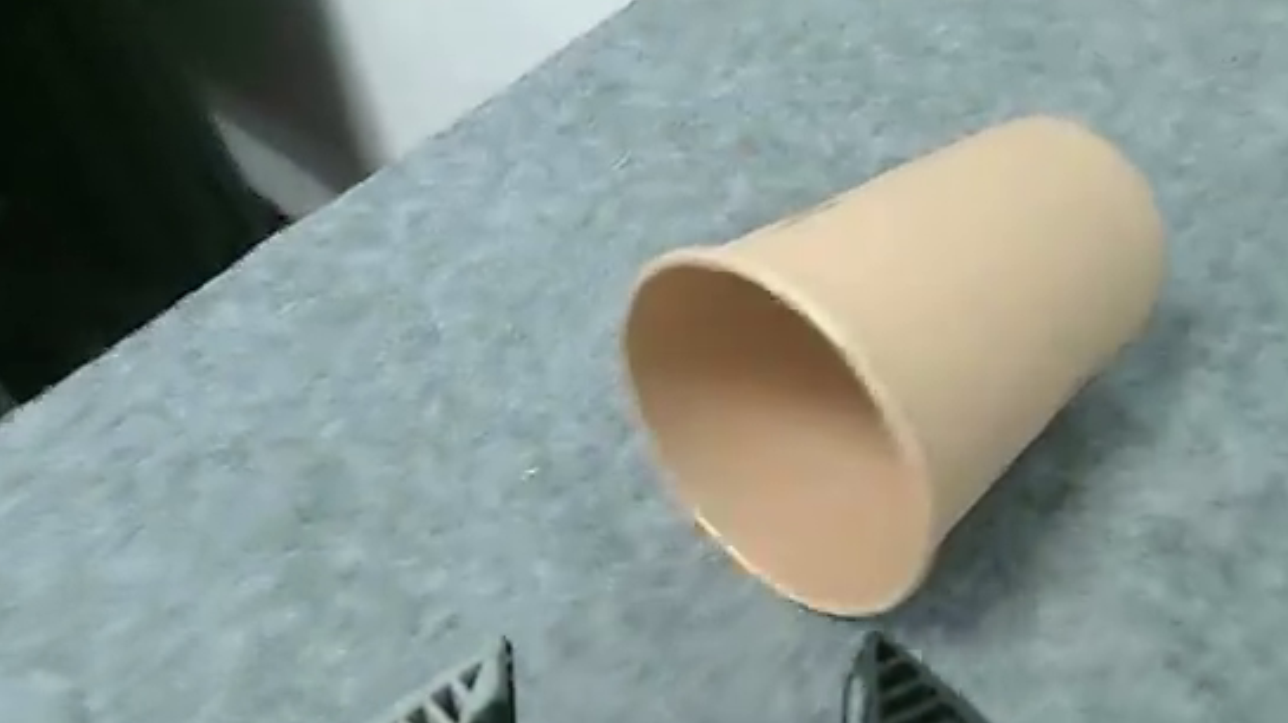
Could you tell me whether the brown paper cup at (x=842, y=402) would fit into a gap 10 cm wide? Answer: Yes.
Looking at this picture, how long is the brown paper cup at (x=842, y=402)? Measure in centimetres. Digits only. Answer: 9.5
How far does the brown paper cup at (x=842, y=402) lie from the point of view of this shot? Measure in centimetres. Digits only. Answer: 20.3
